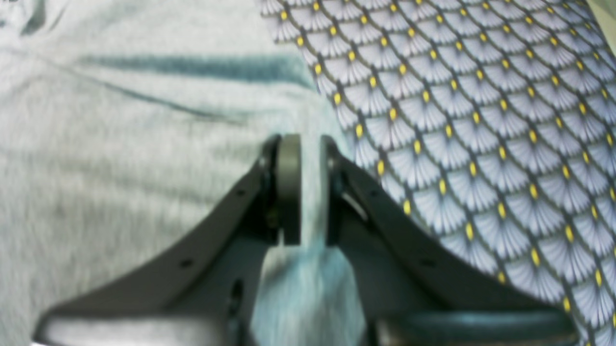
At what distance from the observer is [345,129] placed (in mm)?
162

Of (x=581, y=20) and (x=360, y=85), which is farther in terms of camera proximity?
(x=581, y=20)

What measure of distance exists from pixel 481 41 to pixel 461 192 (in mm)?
140

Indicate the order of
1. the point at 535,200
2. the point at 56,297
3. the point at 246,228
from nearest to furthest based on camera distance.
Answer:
1. the point at 246,228
2. the point at 56,297
3. the point at 535,200

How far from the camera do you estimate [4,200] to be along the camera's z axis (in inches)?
4.96

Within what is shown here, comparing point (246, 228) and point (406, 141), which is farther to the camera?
point (406, 141)

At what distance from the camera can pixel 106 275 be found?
119 millimetres

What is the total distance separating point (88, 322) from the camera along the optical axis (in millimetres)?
39

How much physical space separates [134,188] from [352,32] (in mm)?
179

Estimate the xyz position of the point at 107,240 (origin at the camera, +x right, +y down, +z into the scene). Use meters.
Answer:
(-0.096, 0.032, 0.125)

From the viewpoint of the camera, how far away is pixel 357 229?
0.271 ft

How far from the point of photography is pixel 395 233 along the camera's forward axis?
2.60 inches

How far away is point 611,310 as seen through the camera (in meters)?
0.137

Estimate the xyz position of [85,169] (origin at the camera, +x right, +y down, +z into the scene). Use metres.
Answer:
(-0.116, -0.002, 0.136)

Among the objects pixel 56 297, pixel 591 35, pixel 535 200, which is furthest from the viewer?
pixel 591 35

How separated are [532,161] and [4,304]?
0.964ft

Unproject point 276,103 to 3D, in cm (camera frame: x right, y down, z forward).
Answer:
(-2.0, -4.4, 16.5)

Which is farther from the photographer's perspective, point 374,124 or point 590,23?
point 590,23

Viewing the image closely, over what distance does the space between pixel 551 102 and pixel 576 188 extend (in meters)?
0.069

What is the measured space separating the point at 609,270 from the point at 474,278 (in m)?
0.169

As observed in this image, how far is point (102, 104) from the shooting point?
0.152m

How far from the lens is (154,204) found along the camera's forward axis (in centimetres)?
13.3

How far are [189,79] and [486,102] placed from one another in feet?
0.669
